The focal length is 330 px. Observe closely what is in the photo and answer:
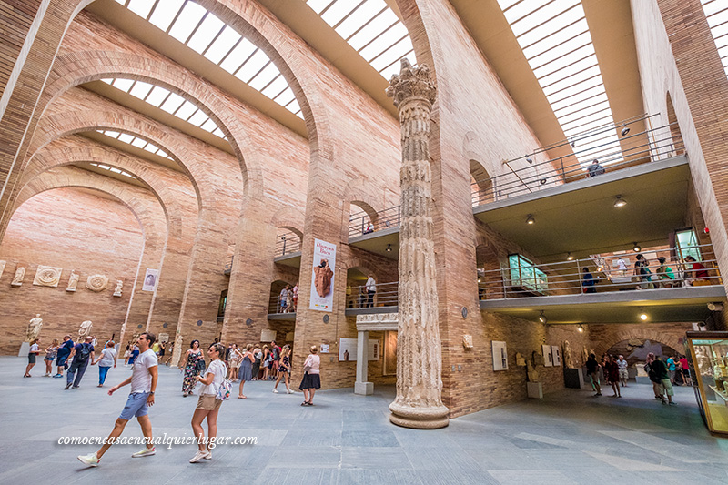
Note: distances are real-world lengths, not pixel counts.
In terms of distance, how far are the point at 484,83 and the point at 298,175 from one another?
10.8 m

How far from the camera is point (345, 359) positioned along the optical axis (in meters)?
12.4

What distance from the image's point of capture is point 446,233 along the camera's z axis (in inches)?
348

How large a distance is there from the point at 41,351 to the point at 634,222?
31299 mm

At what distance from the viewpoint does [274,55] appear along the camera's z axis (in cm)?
1309

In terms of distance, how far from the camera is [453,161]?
398 inches

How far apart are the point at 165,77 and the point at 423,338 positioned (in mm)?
15639

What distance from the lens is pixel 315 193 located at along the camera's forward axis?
1296 cm

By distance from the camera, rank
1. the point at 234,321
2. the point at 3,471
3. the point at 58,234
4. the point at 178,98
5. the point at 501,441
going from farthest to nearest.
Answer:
1. the point at 58,234
2. the point at 178,98
3. the point at 234,321
4. the point at 501,441
5. the point at 3,471

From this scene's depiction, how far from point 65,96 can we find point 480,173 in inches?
751

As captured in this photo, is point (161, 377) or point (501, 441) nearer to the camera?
point (501, 441)

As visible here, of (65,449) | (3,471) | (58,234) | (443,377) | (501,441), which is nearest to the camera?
(3,471)

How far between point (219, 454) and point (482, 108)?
47.6ft

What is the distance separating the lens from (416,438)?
5.88 metres

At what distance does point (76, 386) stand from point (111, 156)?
15.3 metres

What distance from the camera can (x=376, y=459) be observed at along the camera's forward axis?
15.3 feet

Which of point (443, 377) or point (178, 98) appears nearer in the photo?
point (443, 377)

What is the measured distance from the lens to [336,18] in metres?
13.6

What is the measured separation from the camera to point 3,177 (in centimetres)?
459

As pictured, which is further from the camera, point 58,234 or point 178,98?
point 58,234

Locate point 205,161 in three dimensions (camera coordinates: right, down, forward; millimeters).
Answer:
(-9478, -4834, 19500)

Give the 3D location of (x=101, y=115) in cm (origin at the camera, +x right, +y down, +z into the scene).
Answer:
(-1293, -628, 1609)

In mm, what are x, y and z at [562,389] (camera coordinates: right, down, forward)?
(9215, 6790, 15141)
